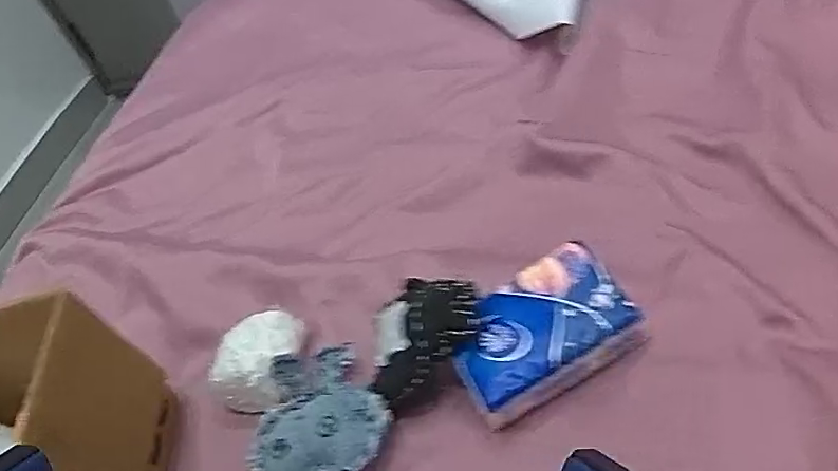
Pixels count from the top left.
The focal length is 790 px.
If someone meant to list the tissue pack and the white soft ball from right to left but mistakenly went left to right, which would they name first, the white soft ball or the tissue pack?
the white soft ball

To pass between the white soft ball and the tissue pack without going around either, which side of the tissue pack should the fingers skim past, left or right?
left

